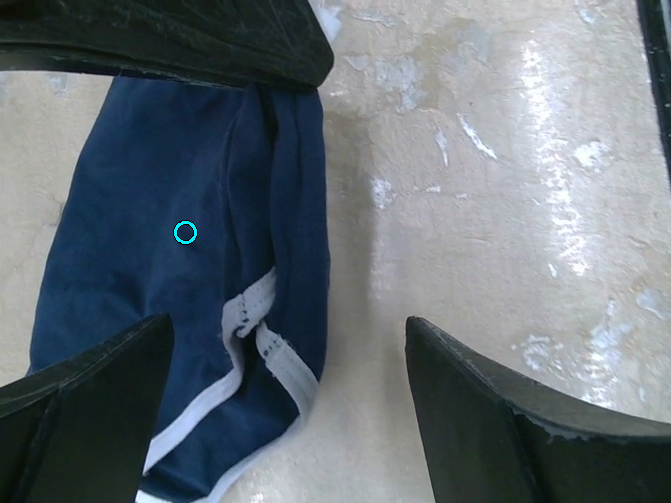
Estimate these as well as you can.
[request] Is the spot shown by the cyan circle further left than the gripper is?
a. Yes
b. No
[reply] a. Yes
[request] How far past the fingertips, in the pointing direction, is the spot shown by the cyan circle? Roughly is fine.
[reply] 2 inches.
